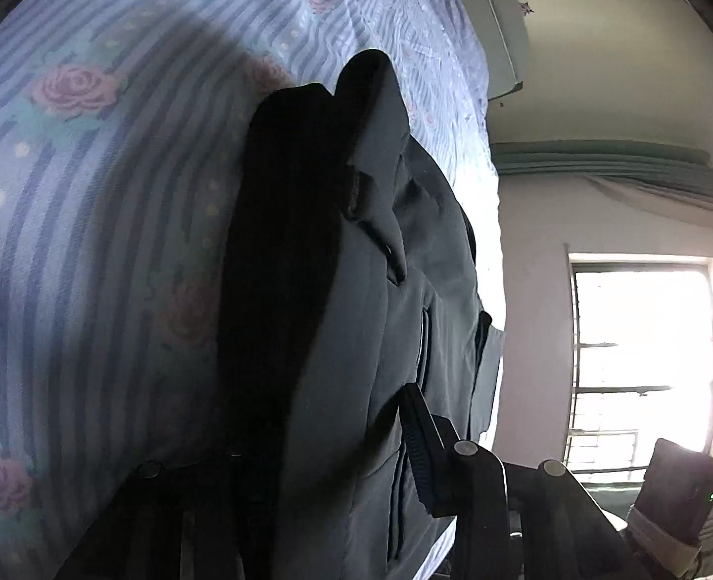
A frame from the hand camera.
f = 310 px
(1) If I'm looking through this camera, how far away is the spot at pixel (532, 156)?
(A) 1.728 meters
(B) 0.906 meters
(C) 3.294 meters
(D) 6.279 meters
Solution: A
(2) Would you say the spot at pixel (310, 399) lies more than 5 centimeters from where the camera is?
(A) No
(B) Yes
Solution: B
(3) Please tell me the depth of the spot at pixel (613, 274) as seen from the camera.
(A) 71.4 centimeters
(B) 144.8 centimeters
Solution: B
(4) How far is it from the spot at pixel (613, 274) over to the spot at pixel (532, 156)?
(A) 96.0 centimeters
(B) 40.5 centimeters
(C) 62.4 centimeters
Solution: A
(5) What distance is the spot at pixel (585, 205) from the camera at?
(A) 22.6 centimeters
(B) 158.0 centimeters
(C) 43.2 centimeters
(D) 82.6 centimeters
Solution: B
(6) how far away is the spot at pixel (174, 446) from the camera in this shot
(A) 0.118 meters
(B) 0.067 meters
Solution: B
